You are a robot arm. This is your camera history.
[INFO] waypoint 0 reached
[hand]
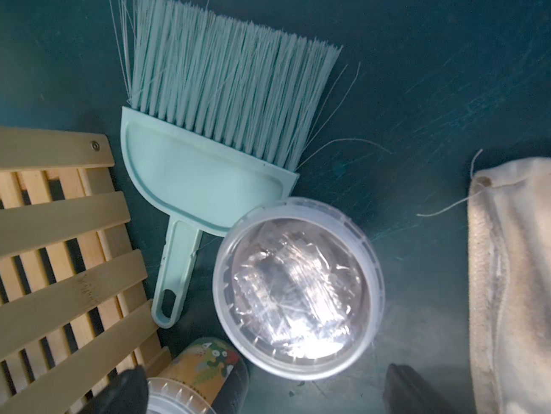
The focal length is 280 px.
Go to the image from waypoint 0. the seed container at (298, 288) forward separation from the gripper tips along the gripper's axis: 29 mm
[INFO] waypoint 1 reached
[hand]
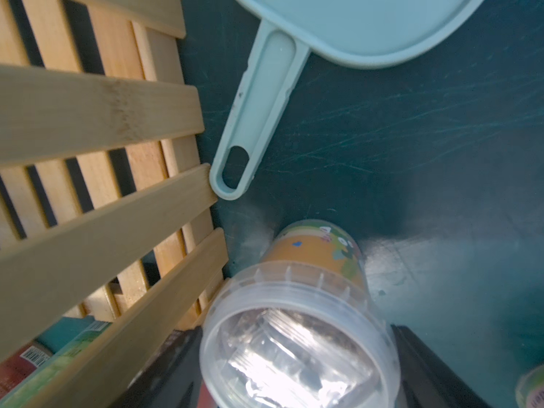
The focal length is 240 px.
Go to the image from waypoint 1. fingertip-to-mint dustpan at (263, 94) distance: 101 mm
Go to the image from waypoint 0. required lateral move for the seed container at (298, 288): Right
